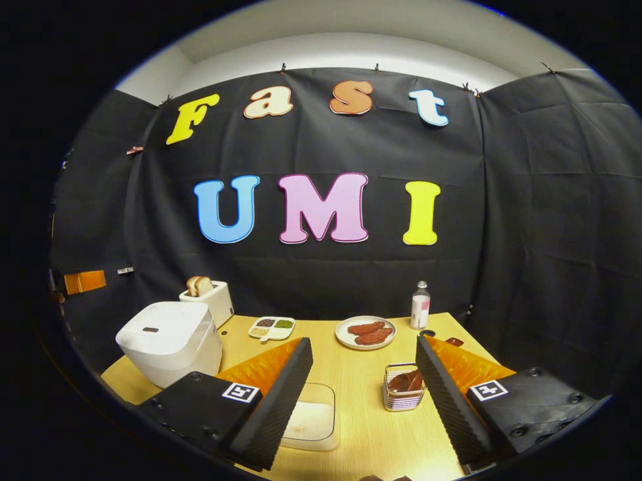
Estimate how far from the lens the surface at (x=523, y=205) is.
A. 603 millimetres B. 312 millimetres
A
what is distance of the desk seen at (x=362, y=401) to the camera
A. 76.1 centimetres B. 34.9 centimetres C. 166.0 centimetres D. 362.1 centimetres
B
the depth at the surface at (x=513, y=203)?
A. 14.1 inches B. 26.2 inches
B
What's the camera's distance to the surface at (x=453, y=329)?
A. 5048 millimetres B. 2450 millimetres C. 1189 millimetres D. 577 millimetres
D
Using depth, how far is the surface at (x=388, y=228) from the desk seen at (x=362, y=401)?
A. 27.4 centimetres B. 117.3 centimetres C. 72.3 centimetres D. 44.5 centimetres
C
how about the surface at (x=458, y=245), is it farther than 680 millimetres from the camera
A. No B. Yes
B
